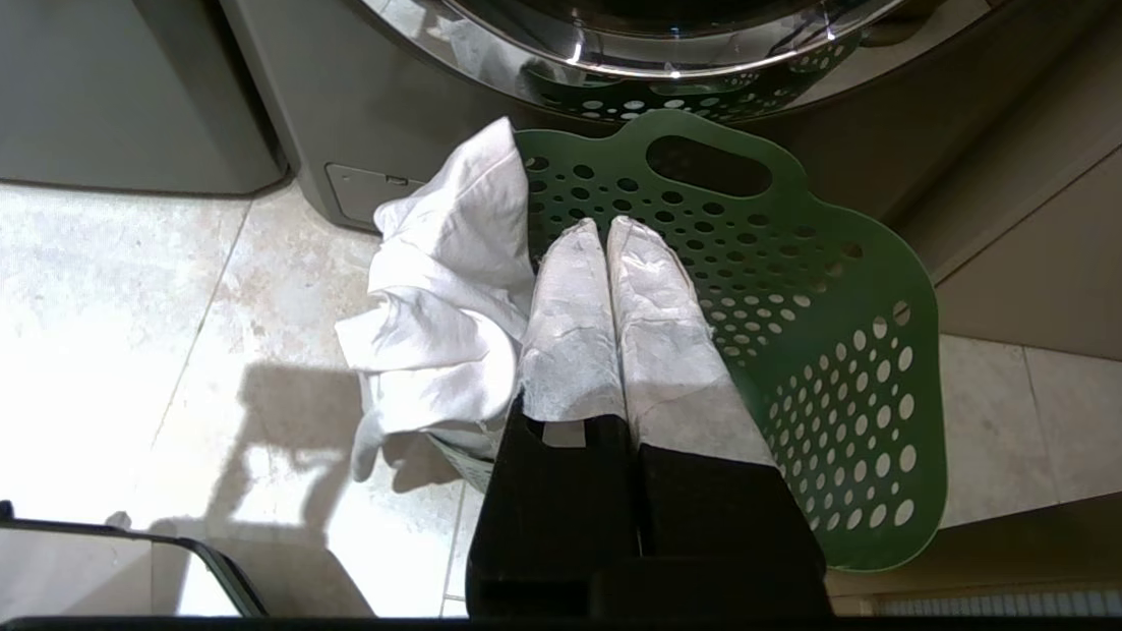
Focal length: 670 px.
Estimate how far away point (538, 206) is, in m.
0.621
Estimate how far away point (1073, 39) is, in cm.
49.8
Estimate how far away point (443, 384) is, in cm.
43.6
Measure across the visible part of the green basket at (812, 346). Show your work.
True size ≈ 34.8 cm
Opposite edges: (609, 137), (946, 485)
Size in the image = √((946 - 609)² + (485 - 137)²) = 484 px
